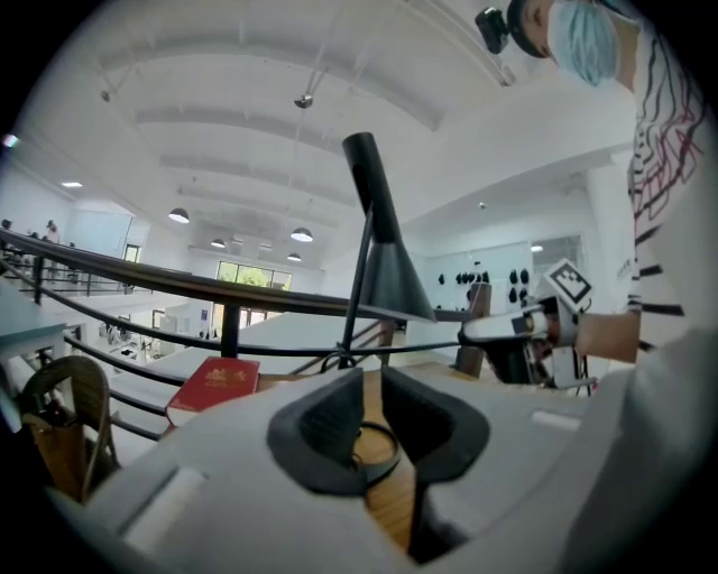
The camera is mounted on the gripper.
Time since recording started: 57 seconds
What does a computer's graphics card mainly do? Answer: It mainly produces the images that are shown on the screen.
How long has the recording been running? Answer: It has been running for 57 seconds.
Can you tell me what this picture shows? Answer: A gripper with black jaws reaches over a table holding a black lamp and a red book, next to a railing in a large white hall, with a person in a face mask nearby.
Is it the case that the thin stem at pixel [356, 290] is closer to the camera than point [327, 213]? (yes/no) Answer: yes
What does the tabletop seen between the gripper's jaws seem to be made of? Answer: It seems to be made of wood.
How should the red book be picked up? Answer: Grip it firmly by its closed covers so that it doesn't fall open.
